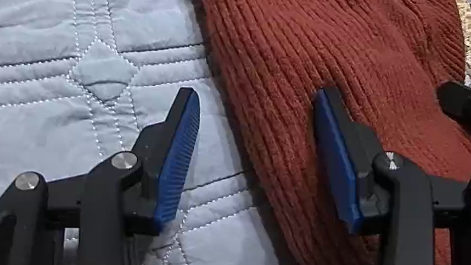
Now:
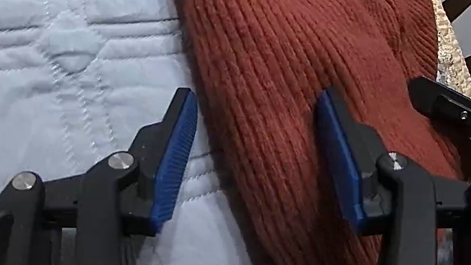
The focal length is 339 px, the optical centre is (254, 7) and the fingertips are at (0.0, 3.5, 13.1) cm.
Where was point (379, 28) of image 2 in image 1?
[405, 39]
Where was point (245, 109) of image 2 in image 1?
[273, 129]
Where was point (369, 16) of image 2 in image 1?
[394, 28]
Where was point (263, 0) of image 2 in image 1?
[283, 23]
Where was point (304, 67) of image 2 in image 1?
[327, 84]
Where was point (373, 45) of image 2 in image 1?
[396, 59]
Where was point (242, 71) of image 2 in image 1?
[269, 93]
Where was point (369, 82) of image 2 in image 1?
[393, 96]
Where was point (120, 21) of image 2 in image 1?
[150, 48]
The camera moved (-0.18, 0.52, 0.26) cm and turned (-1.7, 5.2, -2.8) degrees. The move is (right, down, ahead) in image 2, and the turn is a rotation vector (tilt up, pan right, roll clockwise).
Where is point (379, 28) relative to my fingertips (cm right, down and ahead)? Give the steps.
Same point in image 1: (405, 39)
Lens distortion: too large to triangulate
Estimated depth ≈ 17.2 cm
Right of the camera ≈ 6.6 cm
Down from the camera ≈ 1.1 cm
From the fingertips = (right, down, depth) − fingertips = (6.6, 1.1, 17.2) − (0.0, 3.5, 13.1) = (6.6, -2.4, 4.1) cm
If I closed now, would that point be between the fingertips? no
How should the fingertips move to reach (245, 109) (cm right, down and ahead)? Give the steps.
Same point in image 1: (273, 129)
Lens distortion: too large to triangulate
Estimated depth ≈ 11.9 cm
Right of the camera = (x − centre x) × depth / focal length = (245 − 254) × 11.9 / 339 = -0.3 cm
Down from the camera = (y − centre y) × depth / focal length = (109 − 7) × 11.9 / 339 = 3.6 cm
From the fingertips = (right, down, depth) − fingertips = (-0.3, 3.6, 11.9) − (0.0, 3.5, 13.1) = (-0.3, 0.1, -1.2) cm
If I closed now, would that point be between the fingertips? yes
